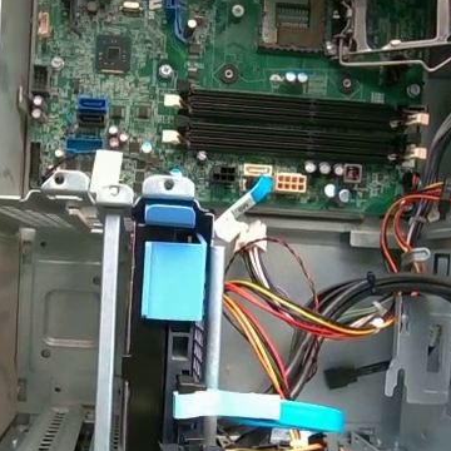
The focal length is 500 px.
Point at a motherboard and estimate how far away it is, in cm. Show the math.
Pixel: (207, 75)
Edge pixels: (30, 84), (420, 97)
Size in pixels = sqrt((420 - 30)^2 + (97 - 84)^2) = 390 px
Actual size ≈ 24.4 cm
Distance from the camera = focal length * actual size / size in pixels = 500 * 24.4 / 390 = 31.3 cm
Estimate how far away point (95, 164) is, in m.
0.247
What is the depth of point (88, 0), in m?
0.300
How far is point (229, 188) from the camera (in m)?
0.308
